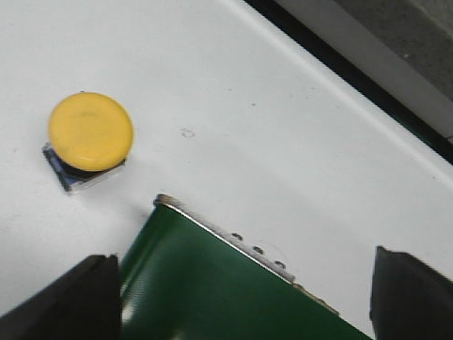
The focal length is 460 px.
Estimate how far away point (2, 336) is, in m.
0.074
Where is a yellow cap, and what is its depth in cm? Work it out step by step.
Position in the image: (89, 125)
Edges: (49, 131), (132, 131)
Apparent size = 132 - 49 = 83 px
Actual size: about 3.7 cm
Distance = focal length * actual size / apparent size = 460 * 3.7 / 83 = 20.5 cm
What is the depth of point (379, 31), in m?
0.311
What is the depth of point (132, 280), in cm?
21.4
